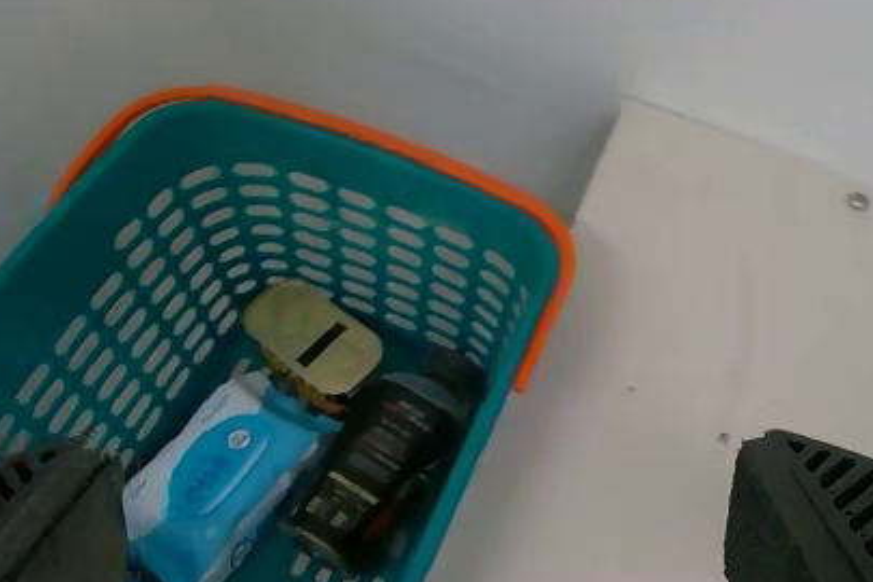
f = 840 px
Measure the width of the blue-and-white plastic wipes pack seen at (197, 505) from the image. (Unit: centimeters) Something like 7.8 centimeters.
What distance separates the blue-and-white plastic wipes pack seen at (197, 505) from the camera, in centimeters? About 52.3 centimeters.
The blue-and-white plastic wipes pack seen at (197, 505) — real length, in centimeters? Estimated 14.1 centimeters.
